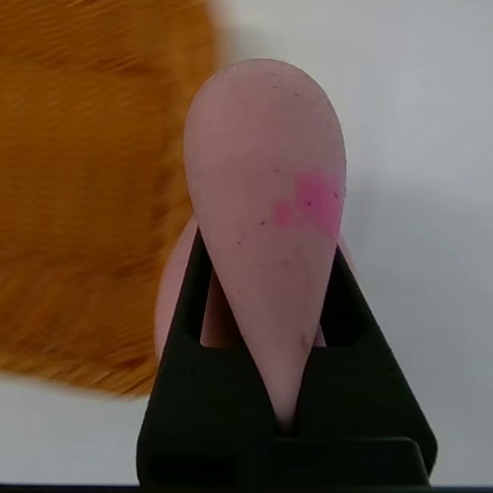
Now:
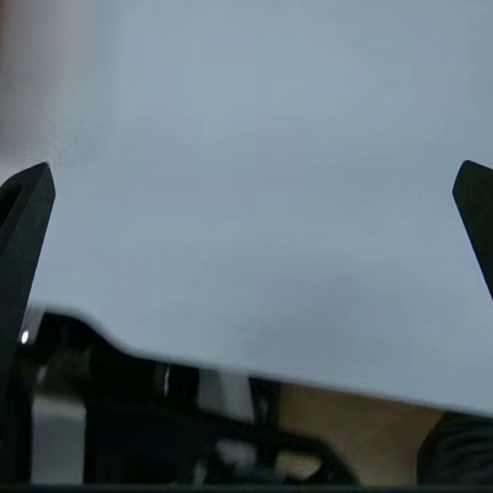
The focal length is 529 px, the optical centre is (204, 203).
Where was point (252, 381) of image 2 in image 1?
out of view
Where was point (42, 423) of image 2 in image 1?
out of view
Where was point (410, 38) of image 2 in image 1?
out of view
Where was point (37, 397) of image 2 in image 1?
out of view
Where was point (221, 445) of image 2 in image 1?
out of view
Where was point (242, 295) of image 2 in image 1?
out of view
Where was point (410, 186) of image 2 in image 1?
out of view
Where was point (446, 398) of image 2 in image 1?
out of view
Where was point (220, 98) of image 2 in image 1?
out of view
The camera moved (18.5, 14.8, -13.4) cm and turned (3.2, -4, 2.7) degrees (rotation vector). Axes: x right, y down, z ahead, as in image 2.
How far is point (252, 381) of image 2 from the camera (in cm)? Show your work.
In image 1: out of view, so can't triangulate
Depth ~ 42.2 cm
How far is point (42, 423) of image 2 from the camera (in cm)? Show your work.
In image 1: out of view, so can't triangulate
Depth ~ 44.6 cm
